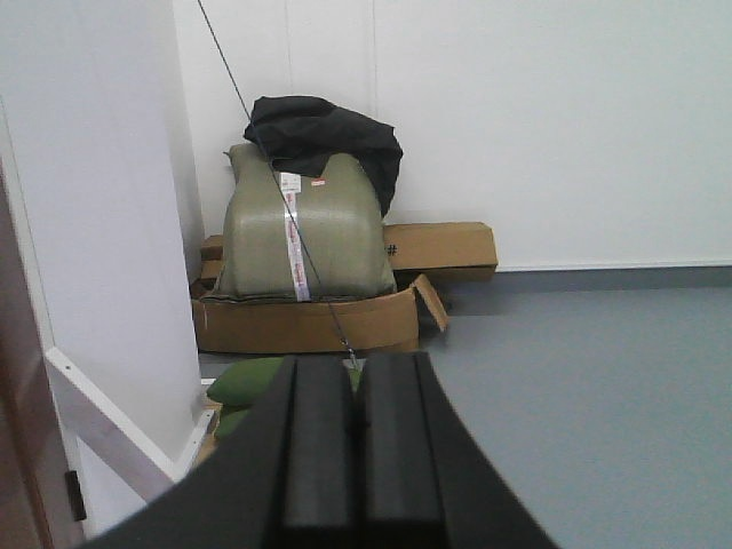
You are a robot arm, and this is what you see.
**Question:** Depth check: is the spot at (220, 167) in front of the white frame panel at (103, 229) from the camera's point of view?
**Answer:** no

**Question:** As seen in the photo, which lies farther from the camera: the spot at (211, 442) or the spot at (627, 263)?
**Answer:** the spot at (627, 263)

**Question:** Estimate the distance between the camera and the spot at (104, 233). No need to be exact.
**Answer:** roughly 1.1m

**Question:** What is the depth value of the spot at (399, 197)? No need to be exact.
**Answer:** roughly 2.4m

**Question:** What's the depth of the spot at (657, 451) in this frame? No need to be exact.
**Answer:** roughly 1.5m

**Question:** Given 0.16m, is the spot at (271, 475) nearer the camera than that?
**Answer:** yes

